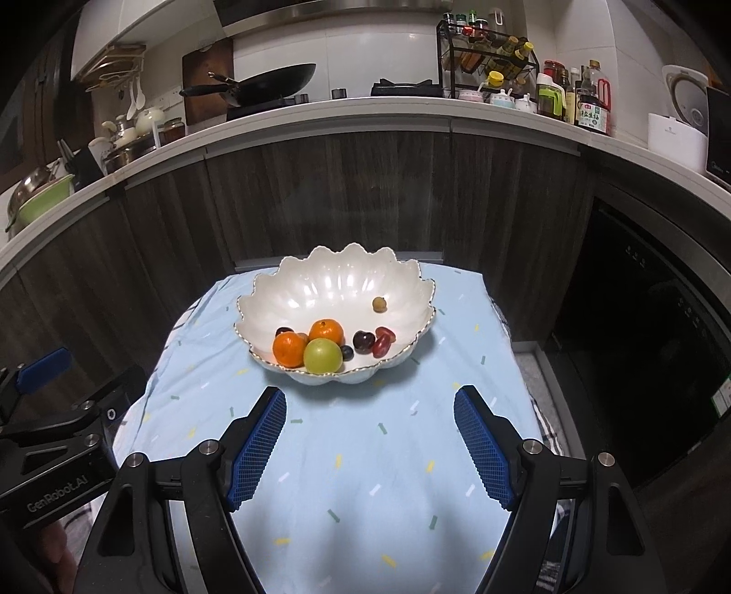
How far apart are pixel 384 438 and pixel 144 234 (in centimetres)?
92.5

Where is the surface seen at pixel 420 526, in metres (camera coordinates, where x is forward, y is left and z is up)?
(0.206, -0.047, -0.198)

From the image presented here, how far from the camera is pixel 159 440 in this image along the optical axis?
0.267 meters

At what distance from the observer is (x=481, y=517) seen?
0.671 feet

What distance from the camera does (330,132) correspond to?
51.9cm

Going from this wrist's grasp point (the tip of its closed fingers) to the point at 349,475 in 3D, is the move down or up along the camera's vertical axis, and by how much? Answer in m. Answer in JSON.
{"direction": "down", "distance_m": 0.128}

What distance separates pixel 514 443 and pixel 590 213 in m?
0.766

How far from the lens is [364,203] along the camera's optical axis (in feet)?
2.067

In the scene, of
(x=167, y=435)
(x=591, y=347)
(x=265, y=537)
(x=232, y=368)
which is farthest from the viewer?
(x=591, y=347)

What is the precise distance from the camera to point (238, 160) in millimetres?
551

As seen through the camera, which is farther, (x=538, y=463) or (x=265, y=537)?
(x=265, y=537)

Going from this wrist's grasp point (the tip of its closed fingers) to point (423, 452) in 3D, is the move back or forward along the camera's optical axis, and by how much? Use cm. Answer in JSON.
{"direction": "forward", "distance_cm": 14.1}

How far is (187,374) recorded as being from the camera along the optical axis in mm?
355

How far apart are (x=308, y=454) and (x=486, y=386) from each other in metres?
0.226

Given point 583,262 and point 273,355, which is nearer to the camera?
point 273,355

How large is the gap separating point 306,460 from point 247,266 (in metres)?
0.625

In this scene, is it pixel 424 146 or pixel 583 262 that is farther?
pixel 583 262

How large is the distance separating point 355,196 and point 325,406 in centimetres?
48.5

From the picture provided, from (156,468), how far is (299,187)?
0.654 metres

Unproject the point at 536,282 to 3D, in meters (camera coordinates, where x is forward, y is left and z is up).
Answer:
(0.740, -0.499, 0.096)

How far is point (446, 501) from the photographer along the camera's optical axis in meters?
0.224

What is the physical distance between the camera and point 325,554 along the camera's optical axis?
0.186m

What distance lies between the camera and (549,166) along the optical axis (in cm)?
51.7

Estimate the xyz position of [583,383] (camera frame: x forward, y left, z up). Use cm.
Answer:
(62.0, -61.0, -19.6)

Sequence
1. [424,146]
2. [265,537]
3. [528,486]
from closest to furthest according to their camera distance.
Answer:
[528,486]
[265,537]
[424,146]

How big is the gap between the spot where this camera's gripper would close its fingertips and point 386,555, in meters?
0.190

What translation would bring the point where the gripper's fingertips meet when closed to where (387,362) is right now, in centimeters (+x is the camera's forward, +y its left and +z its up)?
(17.8, -1.8, -1.6)
